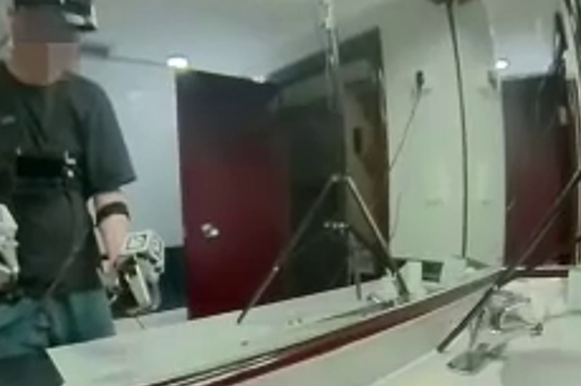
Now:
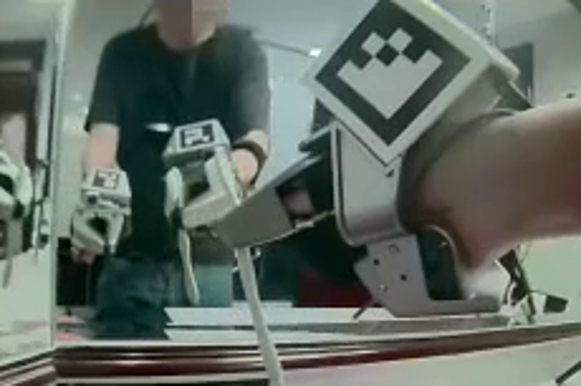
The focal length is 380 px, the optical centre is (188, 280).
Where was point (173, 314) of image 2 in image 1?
[57, 355]
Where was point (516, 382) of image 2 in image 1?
[396, 361]
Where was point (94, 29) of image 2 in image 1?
out of view
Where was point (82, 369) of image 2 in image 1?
out of view
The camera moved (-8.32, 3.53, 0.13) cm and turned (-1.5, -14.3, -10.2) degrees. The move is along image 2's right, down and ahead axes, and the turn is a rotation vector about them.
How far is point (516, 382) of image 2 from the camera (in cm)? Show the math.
Same point in image 1: (396, 361)
Lens distortion: too large to triangulate
Depth by eye ≈ 57.1 cm
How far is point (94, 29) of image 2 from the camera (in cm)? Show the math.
Same point in image 1: out of view, so can't triangulate
Depth by eye ≈ 153.4 cm
